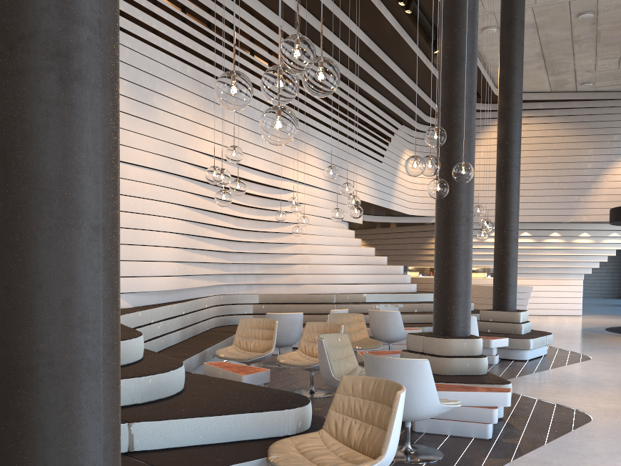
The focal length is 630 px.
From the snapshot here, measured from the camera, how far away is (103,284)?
5.00 feet

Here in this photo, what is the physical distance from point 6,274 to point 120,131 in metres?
5.80

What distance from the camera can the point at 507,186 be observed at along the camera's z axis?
10436 millimetres

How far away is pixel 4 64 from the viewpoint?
143 centimetres

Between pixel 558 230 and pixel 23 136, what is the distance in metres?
18.9

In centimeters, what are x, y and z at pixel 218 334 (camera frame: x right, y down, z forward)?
(-136, 150, 918)

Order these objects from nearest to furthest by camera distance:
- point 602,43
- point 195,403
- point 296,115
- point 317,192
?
point 195,403 < point 296,115 < point 317,192 < point 602,43

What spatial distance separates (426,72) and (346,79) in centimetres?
235

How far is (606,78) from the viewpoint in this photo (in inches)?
649

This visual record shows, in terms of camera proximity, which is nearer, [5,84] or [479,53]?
[5,84]

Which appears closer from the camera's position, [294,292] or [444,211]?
[444,211]

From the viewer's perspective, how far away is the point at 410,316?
37.6 feet

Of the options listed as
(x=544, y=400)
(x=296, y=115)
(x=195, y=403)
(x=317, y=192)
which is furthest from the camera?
(x=317, y=192)

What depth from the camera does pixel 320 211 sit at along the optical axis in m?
12.0

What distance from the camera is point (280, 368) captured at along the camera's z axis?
8.49 metres

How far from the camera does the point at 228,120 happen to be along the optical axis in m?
9.03

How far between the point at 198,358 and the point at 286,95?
16.5ft

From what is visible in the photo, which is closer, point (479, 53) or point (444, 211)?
point (444, 211)

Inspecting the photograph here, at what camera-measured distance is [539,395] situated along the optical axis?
22.6ft

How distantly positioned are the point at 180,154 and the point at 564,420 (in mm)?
5274

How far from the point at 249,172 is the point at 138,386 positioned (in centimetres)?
631

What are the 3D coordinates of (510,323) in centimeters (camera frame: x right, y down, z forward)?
(317, 144, 1007)

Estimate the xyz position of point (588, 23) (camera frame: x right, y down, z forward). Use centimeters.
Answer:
(536, -401, 1292)
